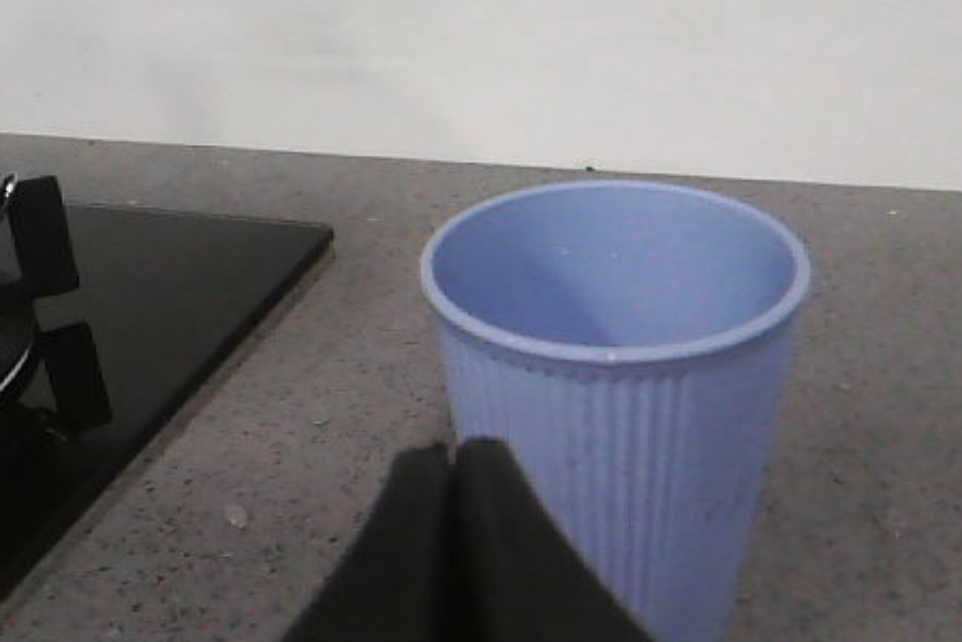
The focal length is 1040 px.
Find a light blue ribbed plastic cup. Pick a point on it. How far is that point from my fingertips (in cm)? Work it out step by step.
Where the fingertips would meet: at (465, 521), depth ≈ 11.7 cm
Light blue ribbed plastic cup: at (614, 313), depth ≈ 26.9 cm
Ahead = object depth − fingertip depth = 26.9 − 11.7 = 15.2 cm
Right of the fingertips ≈ 3.9 cm
Down from the fingertips ≈ -1.2 cm
Total distance = √(ahead² + right² + down²) = √(15.2² + 3.9² + (-1.2)²) = 15.7 cm
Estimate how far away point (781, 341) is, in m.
0.204
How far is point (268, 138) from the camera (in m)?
0.600
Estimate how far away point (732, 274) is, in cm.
24.6
